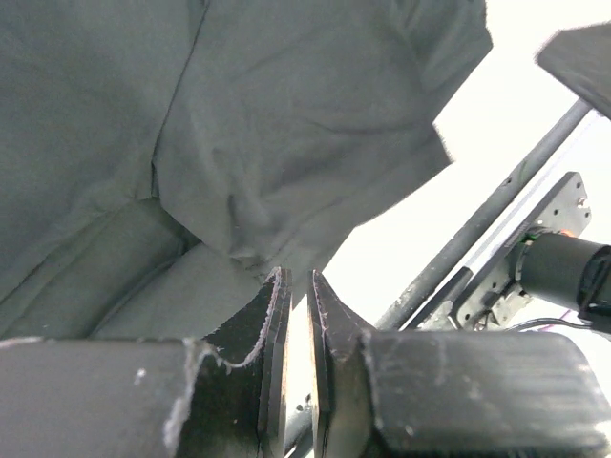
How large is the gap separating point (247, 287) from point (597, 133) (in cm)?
38.8

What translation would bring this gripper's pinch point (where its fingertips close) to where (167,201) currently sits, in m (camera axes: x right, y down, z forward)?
(-0.066, -0.033, 0.038)

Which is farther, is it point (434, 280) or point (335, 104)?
point (434, 280)

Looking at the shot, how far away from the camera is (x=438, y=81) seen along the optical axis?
0.842ft

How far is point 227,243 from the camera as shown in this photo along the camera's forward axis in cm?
21.8

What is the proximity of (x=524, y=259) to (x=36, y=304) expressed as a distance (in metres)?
0.365

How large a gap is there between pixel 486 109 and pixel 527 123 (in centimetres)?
5.6

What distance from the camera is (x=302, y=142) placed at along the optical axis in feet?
0.758

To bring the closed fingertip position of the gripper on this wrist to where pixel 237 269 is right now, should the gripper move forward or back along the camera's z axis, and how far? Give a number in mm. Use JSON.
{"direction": "forward", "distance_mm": 79}

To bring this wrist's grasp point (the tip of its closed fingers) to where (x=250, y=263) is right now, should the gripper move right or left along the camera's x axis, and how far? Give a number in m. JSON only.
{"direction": "left", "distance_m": 0.031}

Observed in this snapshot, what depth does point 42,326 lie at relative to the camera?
7.37 inches

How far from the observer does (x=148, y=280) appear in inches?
8.06

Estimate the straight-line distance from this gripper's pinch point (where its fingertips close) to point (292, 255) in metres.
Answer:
0.097

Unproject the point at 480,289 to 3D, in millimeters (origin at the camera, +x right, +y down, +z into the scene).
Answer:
(154, 52, 329)

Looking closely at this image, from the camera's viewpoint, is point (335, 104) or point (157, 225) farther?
point (335, 104)

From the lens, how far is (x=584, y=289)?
29.5 cm

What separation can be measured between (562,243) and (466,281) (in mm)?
87

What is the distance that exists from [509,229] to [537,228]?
0.081 feet

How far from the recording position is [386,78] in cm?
23.5

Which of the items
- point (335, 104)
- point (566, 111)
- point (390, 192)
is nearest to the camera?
point (335, 104)

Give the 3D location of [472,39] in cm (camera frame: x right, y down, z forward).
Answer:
(11.4, -13.2, 25.6)

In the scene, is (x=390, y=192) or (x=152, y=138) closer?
(x=152, y=138)

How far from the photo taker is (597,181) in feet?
1.312

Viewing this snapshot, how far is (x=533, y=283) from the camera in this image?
13.03 inches

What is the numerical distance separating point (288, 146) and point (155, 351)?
0.672 ft

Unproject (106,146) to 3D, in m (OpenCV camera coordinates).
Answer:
(-0.096, -0.041, 0.179)

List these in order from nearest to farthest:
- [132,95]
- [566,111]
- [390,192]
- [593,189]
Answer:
[132,95] → [390,192] → [566,111] → [593,189]
